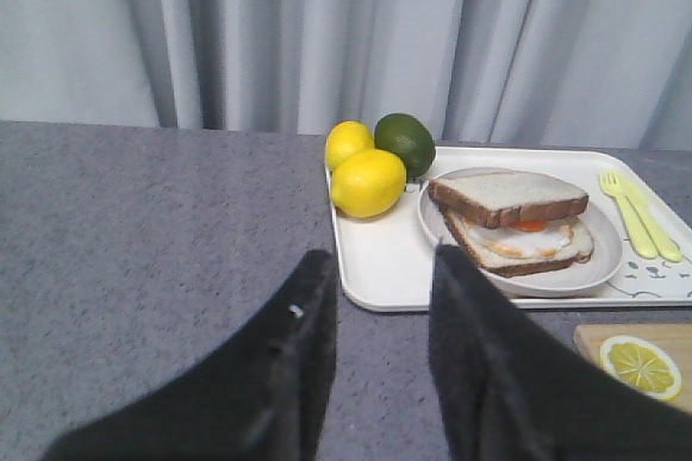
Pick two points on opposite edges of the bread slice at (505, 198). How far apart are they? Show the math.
Real span ≈ 13.9 cm
Edges: (441, 205), (582, 190)
Span in pixels = sqrt((582 - 441)^2 + (205 - 190)^2) = 142 px
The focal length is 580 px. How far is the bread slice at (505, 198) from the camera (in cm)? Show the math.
Depth = focal length * real span / span in pixels = 580 * 13.9 / 142 = 56.8 cm
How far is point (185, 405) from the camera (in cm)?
6.5
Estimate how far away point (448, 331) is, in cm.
10.2
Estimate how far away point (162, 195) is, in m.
0.58
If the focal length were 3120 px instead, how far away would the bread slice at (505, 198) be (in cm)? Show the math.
Depth = focal length * real span / span in pixels = 3120 * 13.9 / 142 = 305.4 cm
